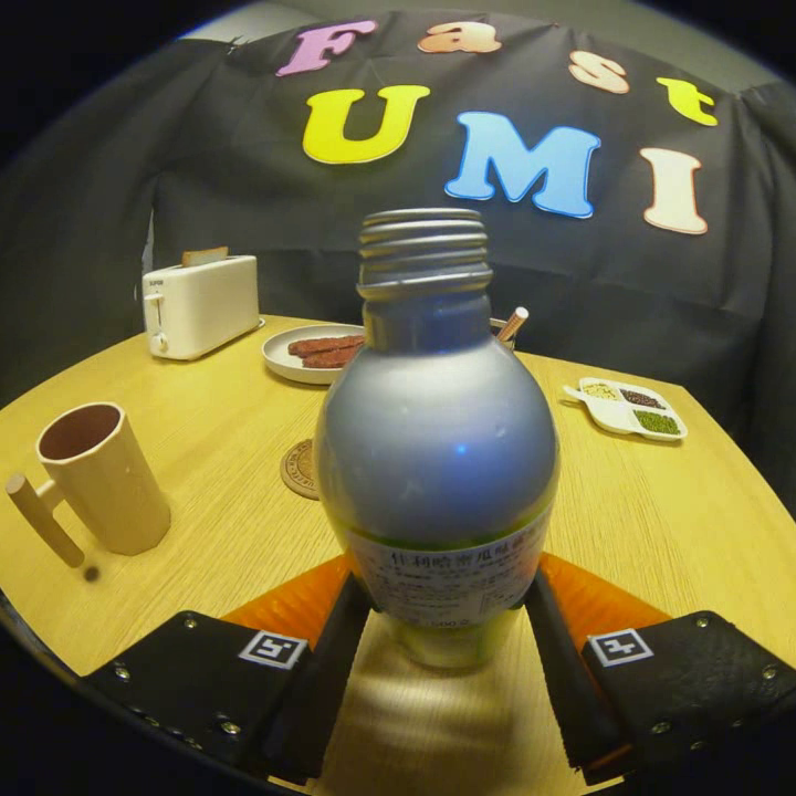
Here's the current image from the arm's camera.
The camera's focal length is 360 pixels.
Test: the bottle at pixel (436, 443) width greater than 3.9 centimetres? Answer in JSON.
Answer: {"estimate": true}
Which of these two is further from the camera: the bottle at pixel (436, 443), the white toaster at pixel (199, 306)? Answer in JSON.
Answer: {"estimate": "white toaster"}
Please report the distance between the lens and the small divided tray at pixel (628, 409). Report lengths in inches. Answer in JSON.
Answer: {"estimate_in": 17.7}
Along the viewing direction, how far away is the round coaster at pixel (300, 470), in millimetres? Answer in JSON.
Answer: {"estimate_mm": 290}
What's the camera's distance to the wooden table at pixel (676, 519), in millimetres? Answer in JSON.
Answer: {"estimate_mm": 282}
